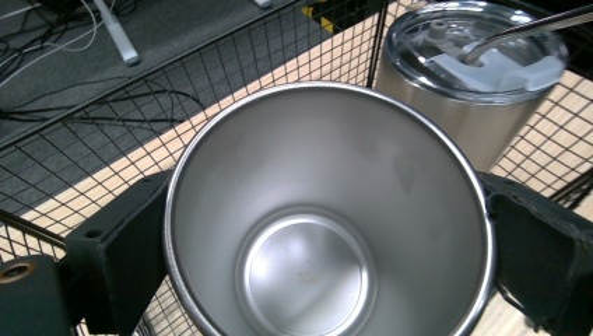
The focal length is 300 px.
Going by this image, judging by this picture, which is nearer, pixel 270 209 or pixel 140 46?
pixel 270 209

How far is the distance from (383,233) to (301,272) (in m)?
0.034

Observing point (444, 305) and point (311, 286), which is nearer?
point (444, 305)

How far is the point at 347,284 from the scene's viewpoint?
11.2 centimetres

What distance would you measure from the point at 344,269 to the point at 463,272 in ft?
0.145

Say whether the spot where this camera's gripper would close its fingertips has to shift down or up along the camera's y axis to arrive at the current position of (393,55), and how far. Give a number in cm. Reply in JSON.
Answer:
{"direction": "up", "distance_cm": 6.7}

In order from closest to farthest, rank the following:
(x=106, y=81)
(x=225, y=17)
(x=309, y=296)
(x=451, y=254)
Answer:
(x=451, y=254) < (x=309, y=296) < (x=106, y=81) < (x=225, y=17)

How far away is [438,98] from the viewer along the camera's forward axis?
0.142 meters

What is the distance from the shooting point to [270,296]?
0.110m

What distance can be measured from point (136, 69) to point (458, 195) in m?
1.609

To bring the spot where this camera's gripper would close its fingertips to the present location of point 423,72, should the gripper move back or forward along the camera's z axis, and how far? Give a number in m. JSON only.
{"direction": "forward", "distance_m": 0.038}

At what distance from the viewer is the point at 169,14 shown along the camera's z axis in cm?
162.9

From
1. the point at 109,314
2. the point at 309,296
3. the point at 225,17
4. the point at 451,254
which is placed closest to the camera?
the point at 109,314

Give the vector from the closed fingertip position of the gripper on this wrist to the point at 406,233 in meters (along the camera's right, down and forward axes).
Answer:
(0.027, 0.014, -0.012)

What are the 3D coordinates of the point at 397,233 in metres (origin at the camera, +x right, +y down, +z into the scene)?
(0.035, 0.022, 0.104)

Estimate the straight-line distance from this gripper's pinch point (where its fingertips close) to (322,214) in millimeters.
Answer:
18

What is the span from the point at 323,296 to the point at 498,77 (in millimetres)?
128

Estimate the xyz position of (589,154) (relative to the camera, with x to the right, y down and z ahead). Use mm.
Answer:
(307, -14, 316)

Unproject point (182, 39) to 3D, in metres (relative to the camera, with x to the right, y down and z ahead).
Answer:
(-0.569, -0.639, 1.505)

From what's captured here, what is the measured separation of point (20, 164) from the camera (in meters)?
1.170

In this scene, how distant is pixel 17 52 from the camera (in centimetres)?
151.2

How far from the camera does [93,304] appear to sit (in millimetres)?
62

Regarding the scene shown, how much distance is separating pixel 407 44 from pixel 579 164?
277 millimetres

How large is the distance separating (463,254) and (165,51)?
1.649 metres

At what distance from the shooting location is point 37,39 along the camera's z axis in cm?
155.9

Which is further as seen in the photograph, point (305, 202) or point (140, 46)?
point (140, 46)

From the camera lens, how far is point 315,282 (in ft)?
0.369
